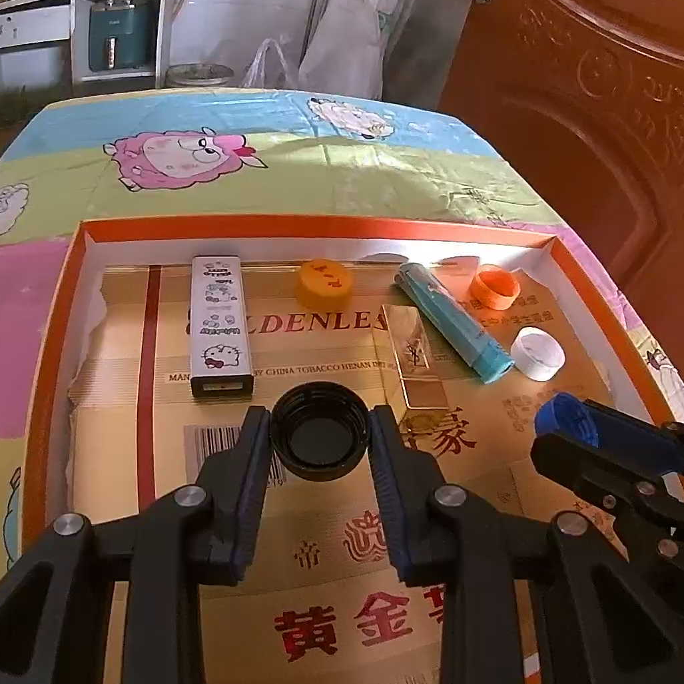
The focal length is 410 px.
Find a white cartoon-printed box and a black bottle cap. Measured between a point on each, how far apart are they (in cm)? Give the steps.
White cartoon-printed box: pixel (221, 330), depth: about 16.6 cm
Black bottle cap: pixel (320, 438), depth: about 12.2 cm
Difference across the image: about 5.2 cm
Depth difference = 16.6 - 12.2 = 4.4 cm
Distance = sqrt(difference across the image^2 + depth difference^2) = sqrt(5.2^2 + 4.4^2) = 6.8 cm
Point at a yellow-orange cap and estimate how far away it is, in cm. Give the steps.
Pixel: (324, 283)
Opposite edges: (294, 287), (353, 287)
Size in the image = 353 - 294 = 59 px
Physical size: about 2.9 cm
Distance from the camera = focal length * physical size / size in the image = 410 * 2.9 / 59 = 20.2 cm
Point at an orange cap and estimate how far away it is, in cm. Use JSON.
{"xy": [496, 286], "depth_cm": 23.3}
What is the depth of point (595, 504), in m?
0.10
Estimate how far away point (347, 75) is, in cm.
115.0
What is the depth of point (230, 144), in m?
0.31
